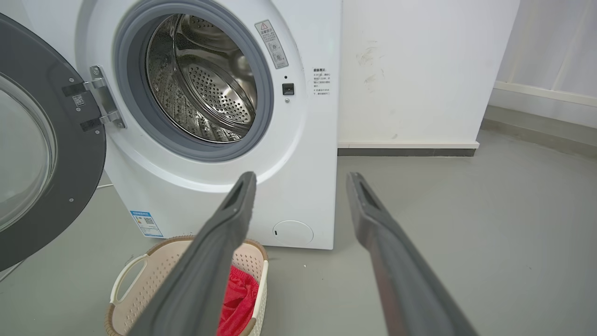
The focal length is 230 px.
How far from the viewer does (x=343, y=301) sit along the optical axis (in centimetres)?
57.0

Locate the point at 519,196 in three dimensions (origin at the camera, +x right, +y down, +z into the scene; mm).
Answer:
(837, 111, 818)

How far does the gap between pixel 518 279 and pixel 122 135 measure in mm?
1074

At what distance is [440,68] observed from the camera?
0.888 m

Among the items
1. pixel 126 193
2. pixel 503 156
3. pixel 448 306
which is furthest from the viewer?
pixel 503 156

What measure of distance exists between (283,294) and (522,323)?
56.0 centimetres

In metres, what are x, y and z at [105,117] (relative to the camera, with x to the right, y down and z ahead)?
(-0.421, -0.108, 0.504)

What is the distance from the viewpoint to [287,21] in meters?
0.368

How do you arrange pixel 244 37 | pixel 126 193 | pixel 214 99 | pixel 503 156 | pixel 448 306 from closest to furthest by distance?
pixel 448 306 → pixel 244 37 → pixel 126 193 → pixel 214 99 → pixel 503 156

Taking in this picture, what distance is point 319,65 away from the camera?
1.302 feet

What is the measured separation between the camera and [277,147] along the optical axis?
0.518 m

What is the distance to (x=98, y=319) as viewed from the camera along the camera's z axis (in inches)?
21.98

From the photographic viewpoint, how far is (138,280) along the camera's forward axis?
0.507 meters

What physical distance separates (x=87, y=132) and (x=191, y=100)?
1.293ft

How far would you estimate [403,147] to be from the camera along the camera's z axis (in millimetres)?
1072

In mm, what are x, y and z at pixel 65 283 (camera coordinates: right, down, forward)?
(-678, 349, 653)

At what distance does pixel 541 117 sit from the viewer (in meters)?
1.214

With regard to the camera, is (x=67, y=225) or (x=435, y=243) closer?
(x=67, y=225)

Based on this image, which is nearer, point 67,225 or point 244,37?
point 244,37

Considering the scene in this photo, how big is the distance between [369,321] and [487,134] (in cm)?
124.8

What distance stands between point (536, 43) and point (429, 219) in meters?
1.211

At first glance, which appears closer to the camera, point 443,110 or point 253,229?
point 253,229

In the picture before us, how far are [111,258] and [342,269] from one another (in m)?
0.724
